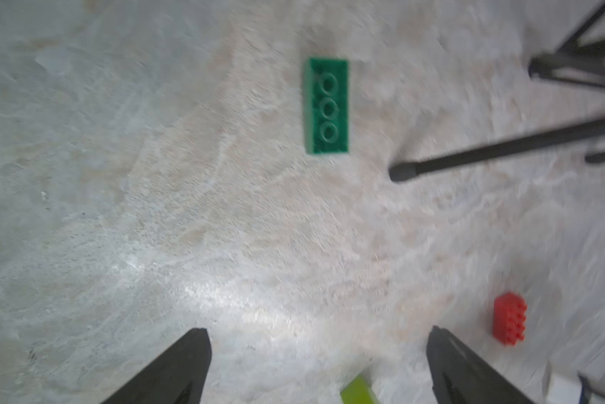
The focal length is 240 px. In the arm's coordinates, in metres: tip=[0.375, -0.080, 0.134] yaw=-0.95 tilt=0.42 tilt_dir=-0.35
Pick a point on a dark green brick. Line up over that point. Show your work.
Dark green brick: at (325, 72)
Spot straight below the gripper: (273, 233)
Error right in the image ≈ 0.043 m
Error up in the image ≈ 0.118 m
Image right, in the arm's axes = (cos(yaw), sin(yaw)) = (cos(-0.95), sin(-0.95)) = (0.582, -0.813)
Image up, in the arm's axes = (-sin(yaw), cos(yaw)) = (0.813, 0.582)
Move = error right × image right + error up × image up = 0.043 × (0.582, -0.813) + 0.118 × (0.813, 0.582) = (0.121, 0.034) m
Goal = tip + move = (0.375, -0.080) + (0.121, 0.034) = (0.496, -0.046) m
Length of the move = √(0.121² + 0.034²) = 0.126 m
Lined up to begin with (within 0.02 m)? 0.126 ≥ 0.02, so no
